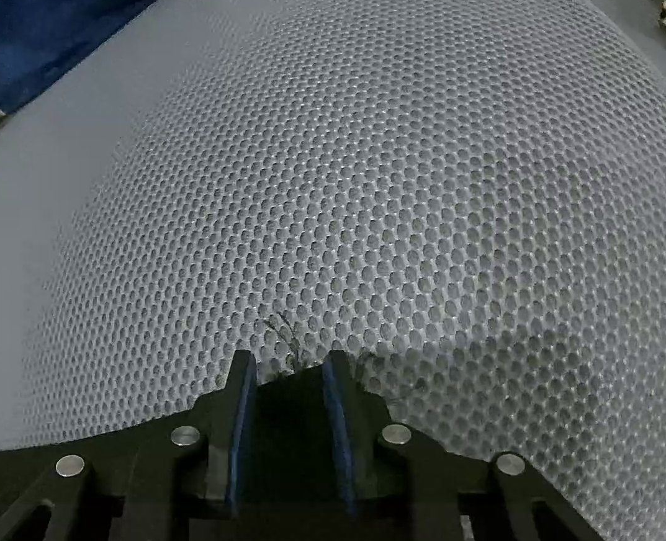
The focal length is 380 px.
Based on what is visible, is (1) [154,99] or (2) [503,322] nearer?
(2) [503,322]

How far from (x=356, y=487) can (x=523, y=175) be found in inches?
4.81

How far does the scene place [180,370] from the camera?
5.48 inches

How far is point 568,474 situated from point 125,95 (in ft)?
1.018

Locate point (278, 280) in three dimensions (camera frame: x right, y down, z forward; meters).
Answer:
(-0.020, 0.004, 0.141)

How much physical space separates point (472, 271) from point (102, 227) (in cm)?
18.1

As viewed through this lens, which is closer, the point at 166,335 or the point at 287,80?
the point at 166,335

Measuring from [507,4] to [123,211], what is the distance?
24.2 centimetres

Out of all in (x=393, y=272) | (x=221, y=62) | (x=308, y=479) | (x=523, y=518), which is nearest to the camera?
(x=523, y=518)

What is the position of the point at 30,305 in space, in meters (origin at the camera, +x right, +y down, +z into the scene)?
(-0.182, 0.023, 0.177)

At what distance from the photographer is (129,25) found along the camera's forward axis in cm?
25.1

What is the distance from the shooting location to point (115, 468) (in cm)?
6.4

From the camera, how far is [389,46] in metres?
0.166

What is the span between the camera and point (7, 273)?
7.66 inches

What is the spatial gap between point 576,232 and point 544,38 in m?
0.109

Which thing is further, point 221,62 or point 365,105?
point 221,62

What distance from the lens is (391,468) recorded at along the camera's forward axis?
0.239 ft

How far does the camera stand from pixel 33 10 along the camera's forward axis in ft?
0.695

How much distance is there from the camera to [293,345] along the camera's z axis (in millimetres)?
132

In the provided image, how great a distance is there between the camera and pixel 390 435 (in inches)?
3.11

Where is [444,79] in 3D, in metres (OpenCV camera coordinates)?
(0.052, -0.085, 0.151)

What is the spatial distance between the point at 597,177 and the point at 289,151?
132 mm

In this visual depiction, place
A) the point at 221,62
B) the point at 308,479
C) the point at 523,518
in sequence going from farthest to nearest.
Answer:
the point at 221,62
the point at 308,479
the point at 523,518
